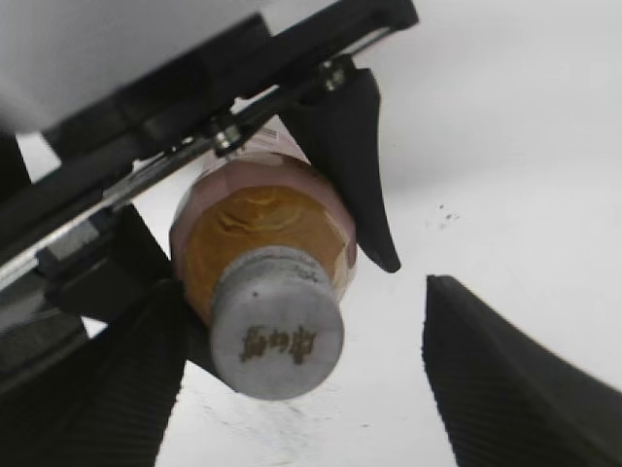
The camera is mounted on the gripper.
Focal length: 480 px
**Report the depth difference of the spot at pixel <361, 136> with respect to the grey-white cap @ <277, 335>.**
4.2 cm

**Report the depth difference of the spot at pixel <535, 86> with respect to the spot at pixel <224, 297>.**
22.8 cm

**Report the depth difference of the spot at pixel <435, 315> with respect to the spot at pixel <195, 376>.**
-22.6 cm

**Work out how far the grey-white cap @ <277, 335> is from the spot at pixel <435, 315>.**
3.8 cm

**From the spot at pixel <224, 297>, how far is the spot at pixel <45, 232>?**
5.8 cm

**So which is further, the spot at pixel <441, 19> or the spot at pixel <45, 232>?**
The spot at pixel <441, 19>

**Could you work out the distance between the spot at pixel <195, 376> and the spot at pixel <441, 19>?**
29.2 cm

